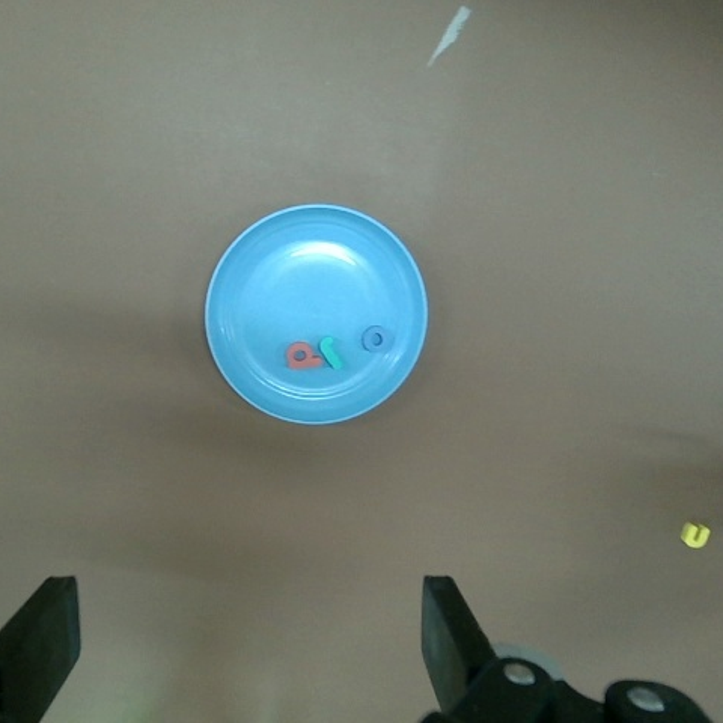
[request] alignment move for the blue plate at (317, 309)? Answer in inches. Digits only. Positive means left and up.
[reply] (-1.4, 3.3)
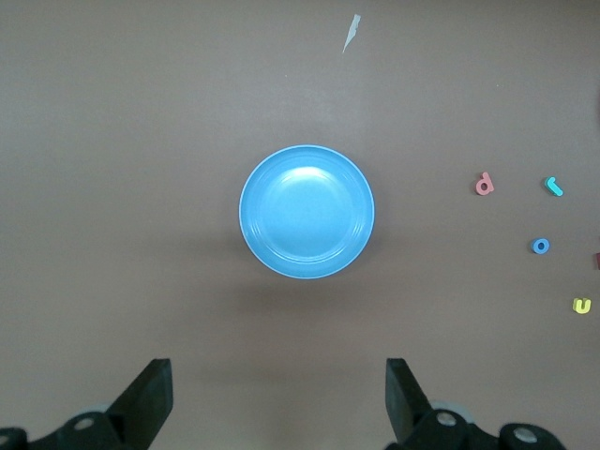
[request] alignment move for the blue plate at (307, 205)? Answer in inches. Digits only. Count left and up as positive.
[reply] (-0.6, 2.5)
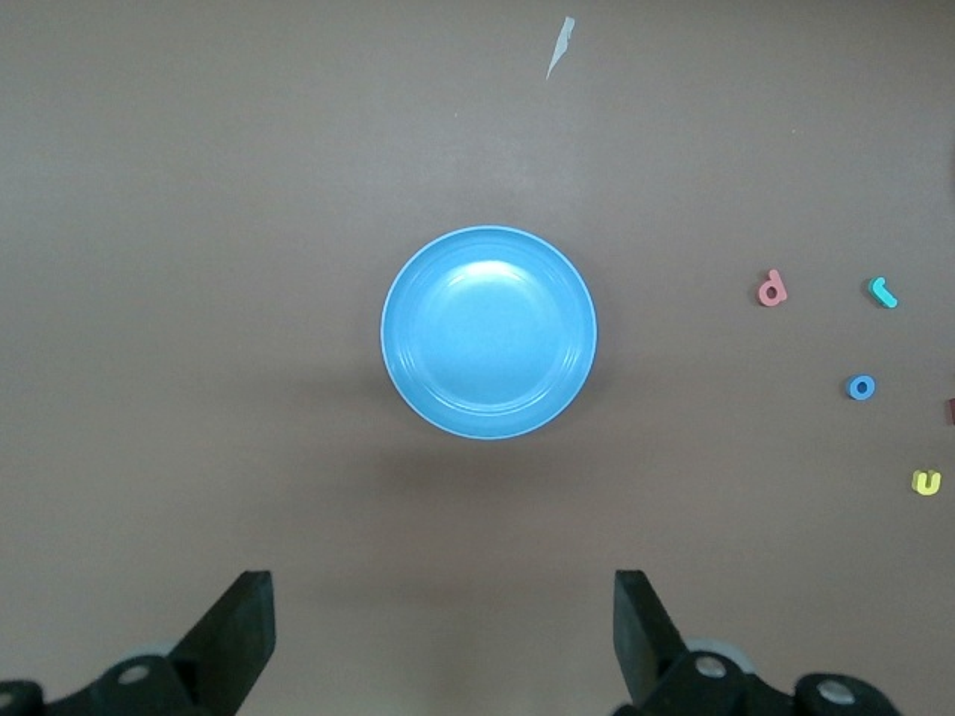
[request] alignment move for the blue plate at (488, 321)? Answer in inches. Digits only. Positive means left and up.
[reply] (-0.6, 2.7)
